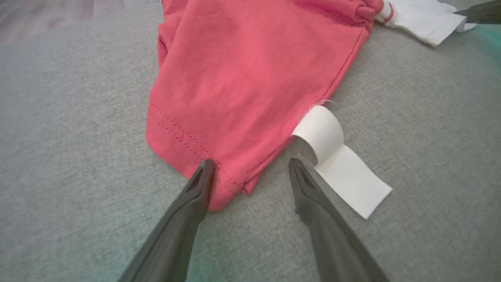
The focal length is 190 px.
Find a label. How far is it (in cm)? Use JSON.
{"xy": [340, 164], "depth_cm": 10.4}
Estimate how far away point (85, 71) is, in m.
0.148
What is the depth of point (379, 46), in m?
0.160
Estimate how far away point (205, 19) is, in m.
0.130
